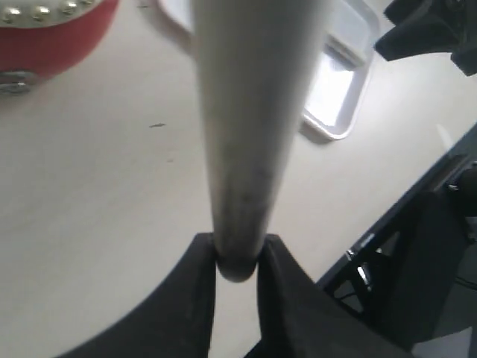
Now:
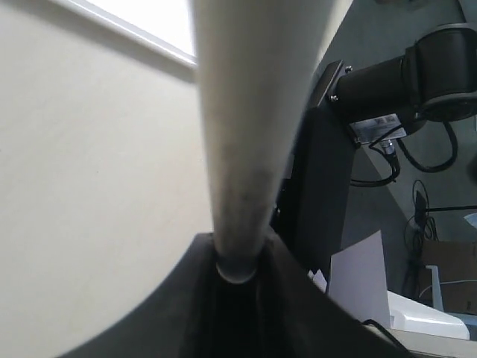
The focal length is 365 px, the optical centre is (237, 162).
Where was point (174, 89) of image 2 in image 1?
[299, 146]
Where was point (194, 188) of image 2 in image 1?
[296, 230]
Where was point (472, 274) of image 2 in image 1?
out of view
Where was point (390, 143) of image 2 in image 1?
out of view
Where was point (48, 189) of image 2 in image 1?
[192, 196]
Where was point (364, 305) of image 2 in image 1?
out of view
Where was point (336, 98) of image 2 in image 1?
[456, 188]
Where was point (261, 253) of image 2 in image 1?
on the gripper
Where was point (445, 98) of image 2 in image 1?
out of view
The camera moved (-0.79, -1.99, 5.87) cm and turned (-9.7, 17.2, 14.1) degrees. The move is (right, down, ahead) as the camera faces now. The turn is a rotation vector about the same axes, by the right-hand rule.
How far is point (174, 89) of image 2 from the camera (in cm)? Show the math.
In image 1: (299, 146)
Lens distortion: small
With the camera's turn undone = (299, 146) rotated by (9.7, -17.2, -14.1) degrees = (176, 82)
Parallax in y = 82 - 89 = -7 px, too small to triangulate
Estimated depth ≈ 32.6 cm
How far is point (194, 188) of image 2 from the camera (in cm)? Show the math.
In image 1: (296, 230)
Lens distortion: small
With the camera's turn undone = (296, 230) rotated by (9.7, -17.2, -14.1) degrees = (193, 165)
Parallax in y = 165 - 188 = -23 px
Pixels from centre = 165 - 162 = 3 px
Depth = (focal length × move down - pixels from centre × move ahead) / parallax = (365 × (-1.99) - 3 × 5.87) / (-23) = (-726.35 - 17.61) / (-23) = -743.96 / (-23) = 32.3 cm
